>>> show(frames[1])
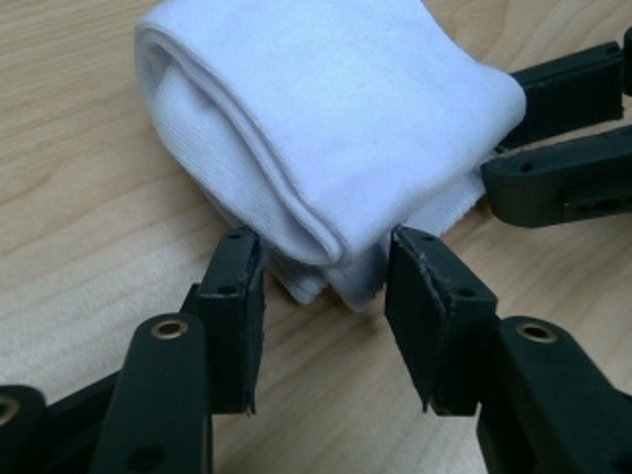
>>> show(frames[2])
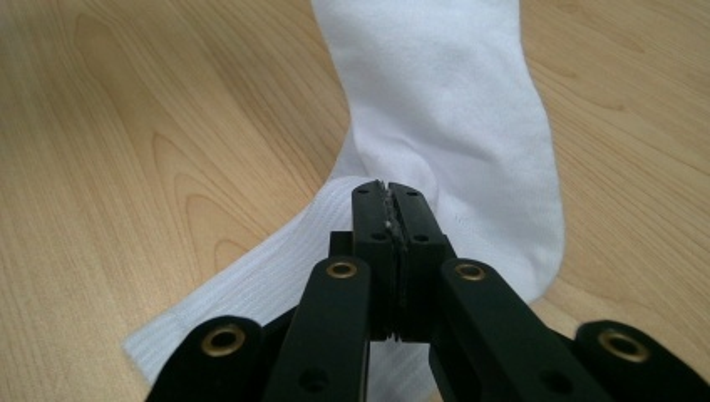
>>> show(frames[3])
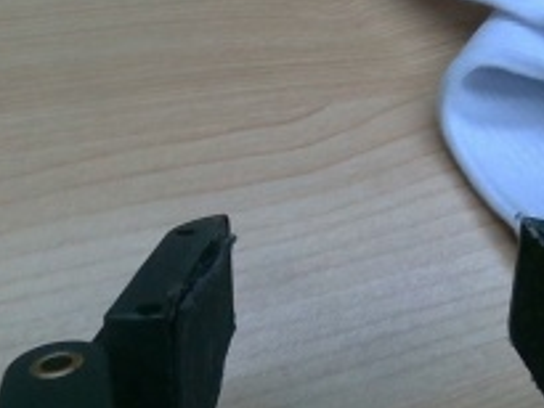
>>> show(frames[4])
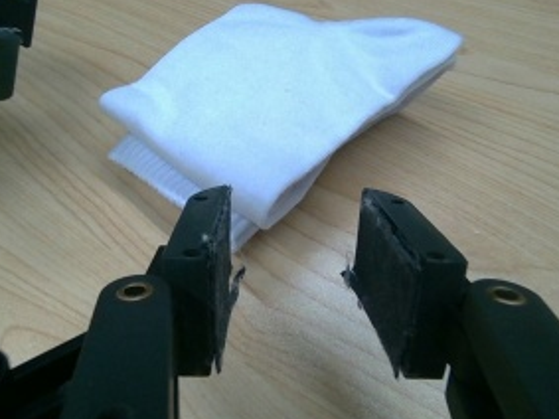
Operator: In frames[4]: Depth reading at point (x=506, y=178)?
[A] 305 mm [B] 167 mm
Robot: [B] 167 mm
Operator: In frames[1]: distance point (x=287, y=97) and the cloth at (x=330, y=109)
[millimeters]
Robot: 9 mm
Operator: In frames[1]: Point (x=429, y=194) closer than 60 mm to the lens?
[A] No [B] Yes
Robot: [A] No
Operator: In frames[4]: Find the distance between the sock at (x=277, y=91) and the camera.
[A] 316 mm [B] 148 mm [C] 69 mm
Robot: [B] 148 mm
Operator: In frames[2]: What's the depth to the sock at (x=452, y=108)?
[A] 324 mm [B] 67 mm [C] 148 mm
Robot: [C] 148 mm
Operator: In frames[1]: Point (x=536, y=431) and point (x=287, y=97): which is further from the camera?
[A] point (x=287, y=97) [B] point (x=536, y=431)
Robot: [A] point (x=287, y=97)
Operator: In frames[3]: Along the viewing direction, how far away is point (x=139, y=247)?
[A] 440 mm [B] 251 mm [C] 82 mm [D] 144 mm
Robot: [D] 144 mm
